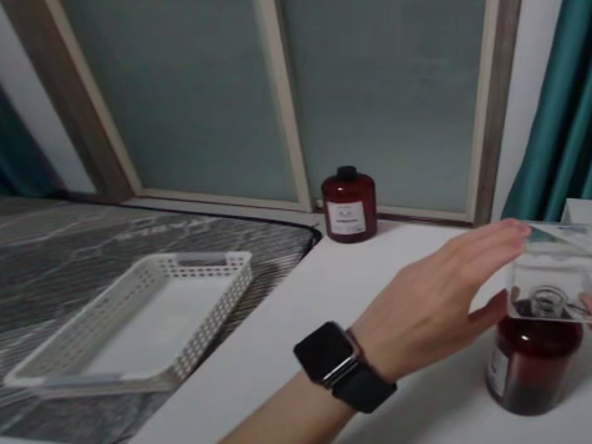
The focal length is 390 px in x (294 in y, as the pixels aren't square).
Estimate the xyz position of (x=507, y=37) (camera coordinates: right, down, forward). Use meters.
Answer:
(0.555, -0.709, 0.941)

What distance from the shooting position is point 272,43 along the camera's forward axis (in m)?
1.49

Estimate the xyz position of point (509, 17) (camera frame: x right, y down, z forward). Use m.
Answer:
(0.546, -0.776, 0.902)

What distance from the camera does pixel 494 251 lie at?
0.24 m

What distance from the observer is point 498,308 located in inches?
11.51

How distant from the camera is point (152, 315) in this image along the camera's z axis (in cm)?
88.7

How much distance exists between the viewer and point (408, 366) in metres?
0.29

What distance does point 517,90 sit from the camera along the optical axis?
1.05 meters

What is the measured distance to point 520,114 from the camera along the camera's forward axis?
1.11 m

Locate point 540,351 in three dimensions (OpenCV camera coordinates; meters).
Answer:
(0.188, 0.148, 0.310)

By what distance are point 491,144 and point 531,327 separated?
1.14 metres

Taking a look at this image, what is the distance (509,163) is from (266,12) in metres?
1.10

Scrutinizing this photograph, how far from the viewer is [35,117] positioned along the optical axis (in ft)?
7.74

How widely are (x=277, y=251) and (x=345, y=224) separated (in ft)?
1.26

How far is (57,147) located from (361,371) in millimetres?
2551

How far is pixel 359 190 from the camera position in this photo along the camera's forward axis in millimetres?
589
